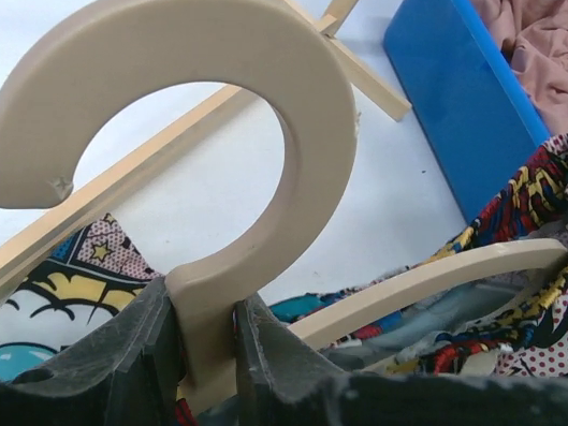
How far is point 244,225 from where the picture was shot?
40.4cm

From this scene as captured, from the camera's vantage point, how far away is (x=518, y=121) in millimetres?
463

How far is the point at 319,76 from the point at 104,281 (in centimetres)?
24.5

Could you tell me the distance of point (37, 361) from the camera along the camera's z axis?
0.246 metres

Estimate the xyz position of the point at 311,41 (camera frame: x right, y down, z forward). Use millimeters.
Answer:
(5, -32, 90)

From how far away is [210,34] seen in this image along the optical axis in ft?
0.272

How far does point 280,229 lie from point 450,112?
0.478m

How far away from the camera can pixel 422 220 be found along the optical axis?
512 mm

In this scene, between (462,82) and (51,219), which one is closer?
(51,219)

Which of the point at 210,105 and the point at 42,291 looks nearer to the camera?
the point at 42,291

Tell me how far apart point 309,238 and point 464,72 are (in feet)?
1.525

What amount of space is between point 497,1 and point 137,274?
1.589 feet

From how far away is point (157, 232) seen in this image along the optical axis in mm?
362

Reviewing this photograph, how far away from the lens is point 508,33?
1.720ft

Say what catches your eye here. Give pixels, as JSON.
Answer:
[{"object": "beige round-hooked hanger", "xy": [263, 61]}]

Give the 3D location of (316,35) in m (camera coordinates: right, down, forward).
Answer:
(0.006, -0.033, 0.089)

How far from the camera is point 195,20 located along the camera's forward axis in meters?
0.081

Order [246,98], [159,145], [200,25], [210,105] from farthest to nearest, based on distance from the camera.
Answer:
[246,98] > [210,105] > [159,145] > [200,25]
